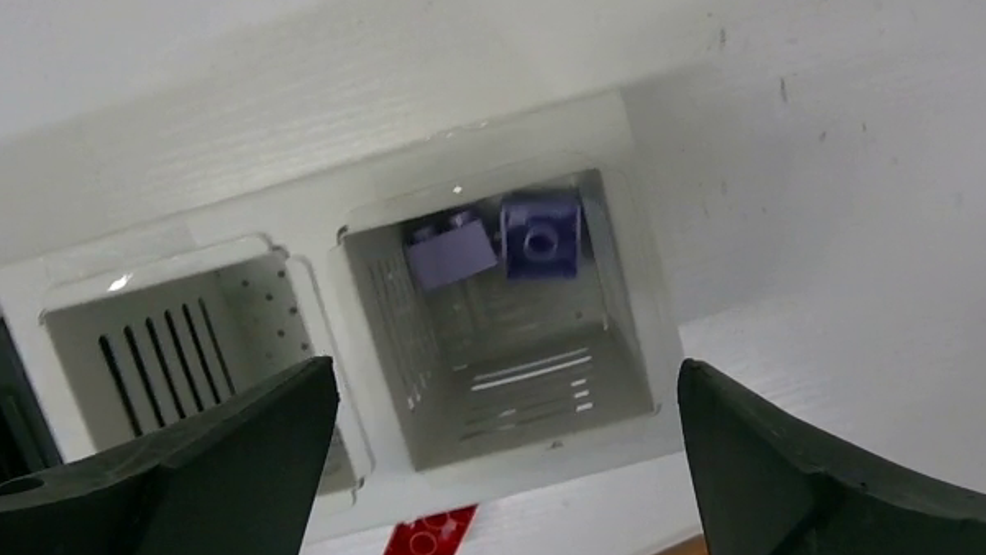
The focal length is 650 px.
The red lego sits 196 mm from the gripper's fingertips.
